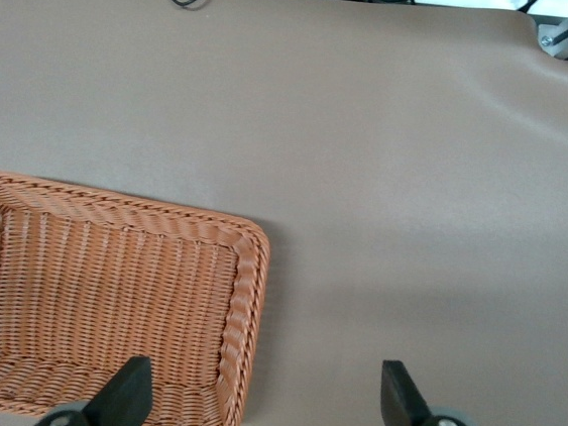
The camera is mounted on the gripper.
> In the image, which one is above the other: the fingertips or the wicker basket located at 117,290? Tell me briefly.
In the image, the wicker basket located at 117,290 is above the fingertips.
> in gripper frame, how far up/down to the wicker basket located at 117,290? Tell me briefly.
Move 3.1cm down.
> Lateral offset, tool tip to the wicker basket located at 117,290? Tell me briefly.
I'd say 19.6cm to the left.
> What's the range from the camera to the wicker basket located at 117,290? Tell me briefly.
Looks like 46.1cm.
